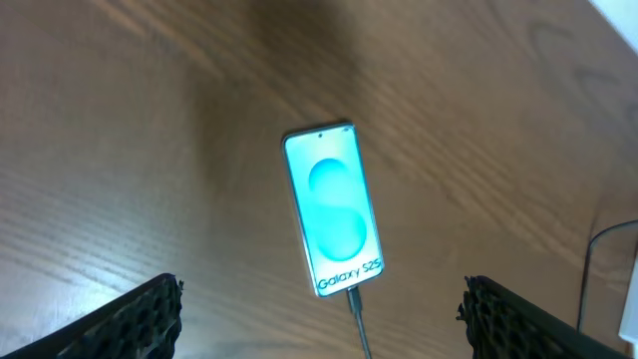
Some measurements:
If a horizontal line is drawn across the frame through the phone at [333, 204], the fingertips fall below it.
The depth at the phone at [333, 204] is 28.7 centimetres.
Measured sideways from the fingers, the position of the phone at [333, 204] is 1.1 centimetres to the right.
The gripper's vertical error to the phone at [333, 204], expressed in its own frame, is 7.4 centimetres down.
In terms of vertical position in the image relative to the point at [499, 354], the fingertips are further up.
